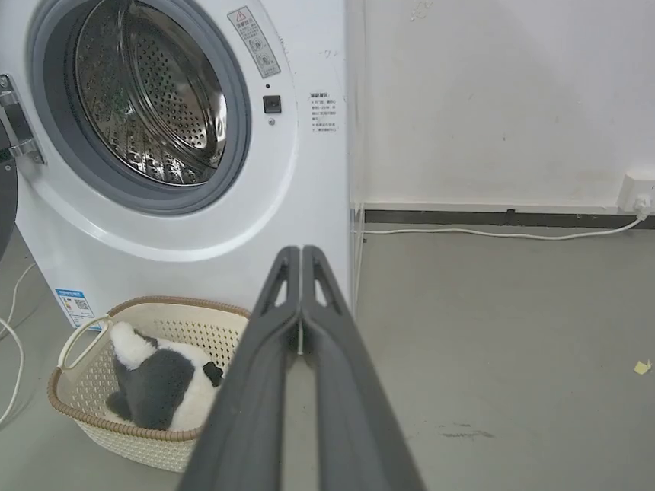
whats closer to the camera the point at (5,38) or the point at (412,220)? The point at (5,38) is the nearer one.
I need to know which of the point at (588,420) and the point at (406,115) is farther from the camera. The point at (406,115) is the farther one.
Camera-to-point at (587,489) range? The depth is 53.7 centimetres.
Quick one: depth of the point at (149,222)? Somewhere near 60.1 centimetres.
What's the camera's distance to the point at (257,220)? The point at (257,220) sits about 56.3 centimetres away.
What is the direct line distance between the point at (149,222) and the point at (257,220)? Best guess: 19.5 centimetres.
